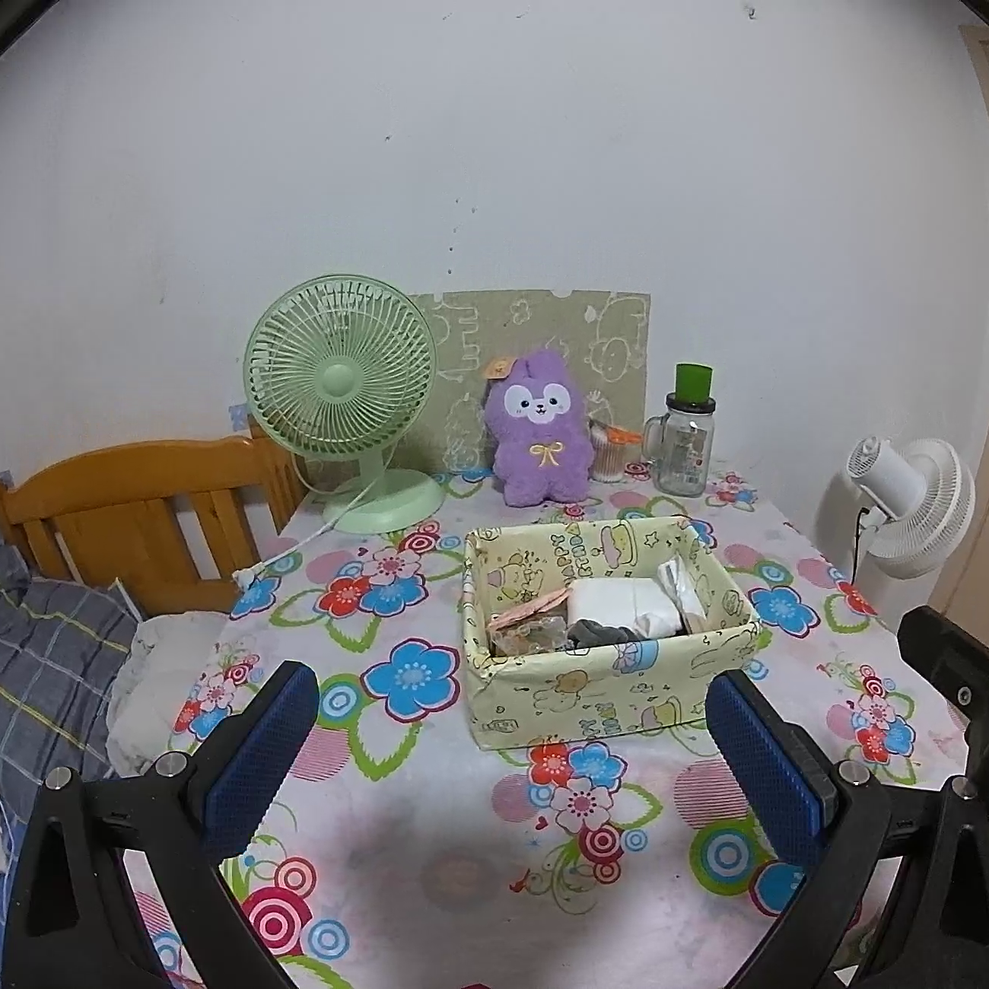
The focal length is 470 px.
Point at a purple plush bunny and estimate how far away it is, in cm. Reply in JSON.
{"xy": [535, 417], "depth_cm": 60.7}
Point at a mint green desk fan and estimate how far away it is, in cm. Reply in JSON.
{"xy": [341, 358], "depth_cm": 43.3}
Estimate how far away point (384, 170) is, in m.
0.500
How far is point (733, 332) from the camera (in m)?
0.658
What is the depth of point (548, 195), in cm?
54.2
